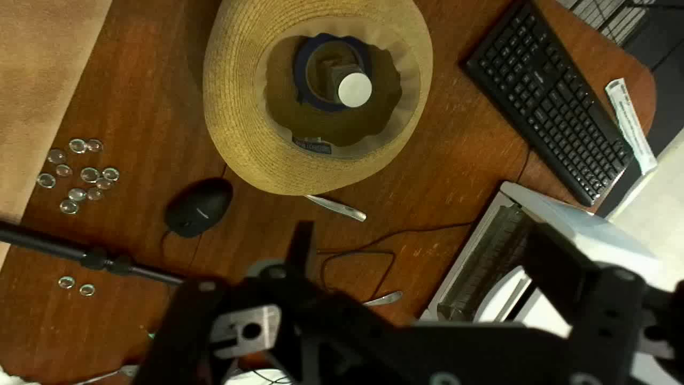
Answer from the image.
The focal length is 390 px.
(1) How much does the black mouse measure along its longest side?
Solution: around 106mm
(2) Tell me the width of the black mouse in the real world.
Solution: around 66mm
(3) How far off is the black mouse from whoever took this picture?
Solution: around 561mm
